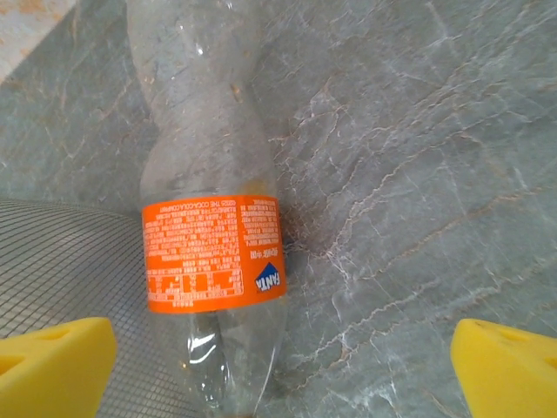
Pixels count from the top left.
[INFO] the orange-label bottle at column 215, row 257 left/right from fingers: 2.9 centimetres left
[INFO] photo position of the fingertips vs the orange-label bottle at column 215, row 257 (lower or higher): lower
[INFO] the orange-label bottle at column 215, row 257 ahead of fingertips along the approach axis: 5.4 centimetres
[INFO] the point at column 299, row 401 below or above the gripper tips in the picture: below
